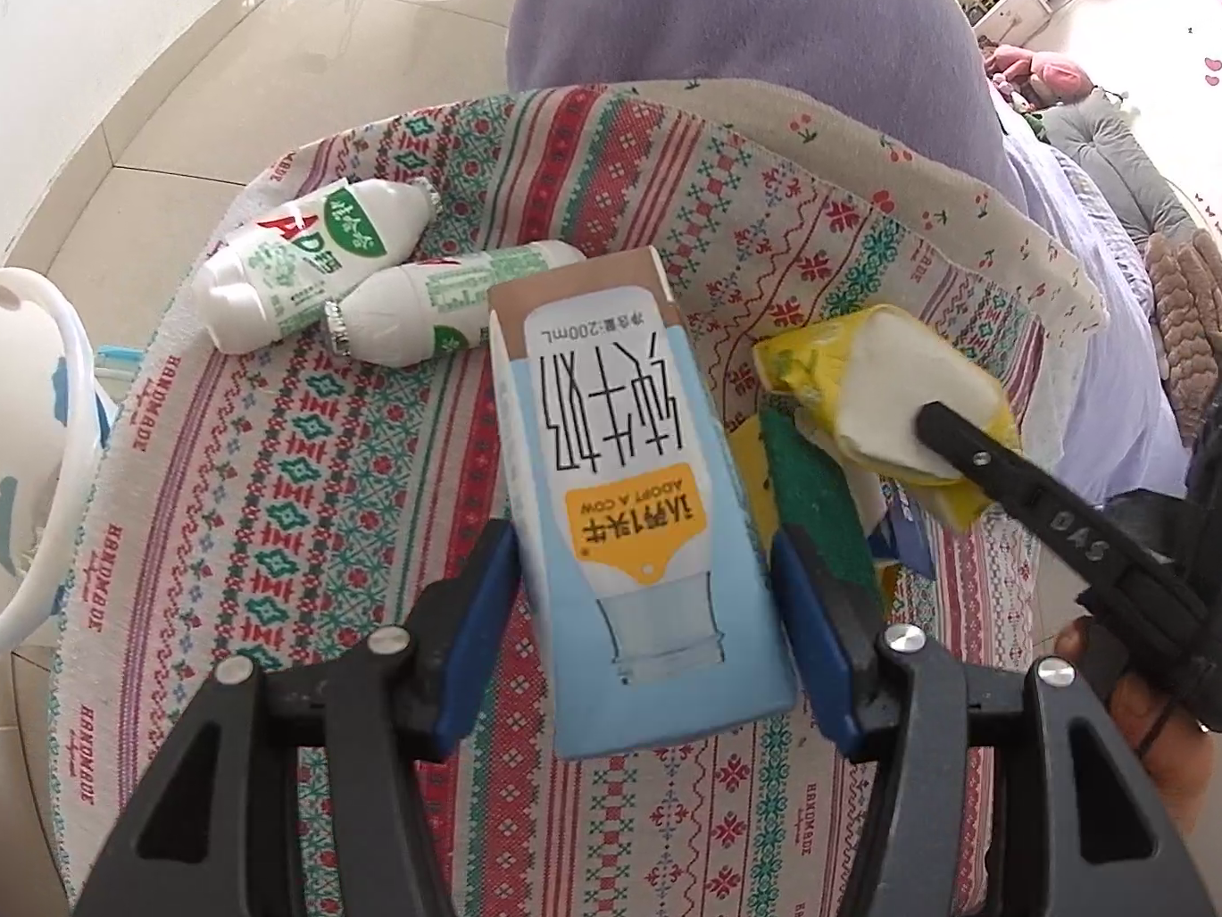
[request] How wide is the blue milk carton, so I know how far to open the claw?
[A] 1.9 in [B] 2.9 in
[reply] [A] 1.9 in
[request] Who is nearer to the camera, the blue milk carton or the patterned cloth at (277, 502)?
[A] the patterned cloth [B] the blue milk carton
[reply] [B] the blue milk carton
